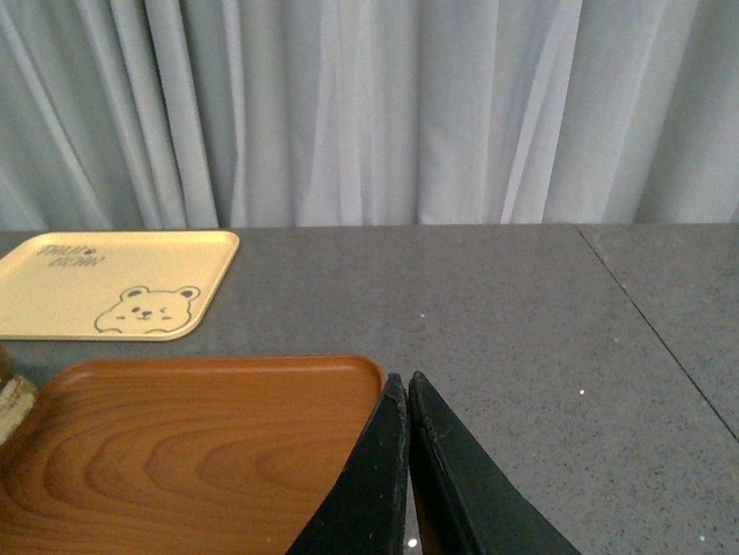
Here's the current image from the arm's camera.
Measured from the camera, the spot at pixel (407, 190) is 667 mm away.
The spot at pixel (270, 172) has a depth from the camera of 651 mm.
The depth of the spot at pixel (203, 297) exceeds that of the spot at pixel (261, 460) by 181 mm.
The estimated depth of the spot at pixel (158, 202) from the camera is 669 mm.
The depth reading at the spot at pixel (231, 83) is 564 mm.
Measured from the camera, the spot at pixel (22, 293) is 549 mm away.
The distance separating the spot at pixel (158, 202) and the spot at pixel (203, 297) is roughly 224 mm.
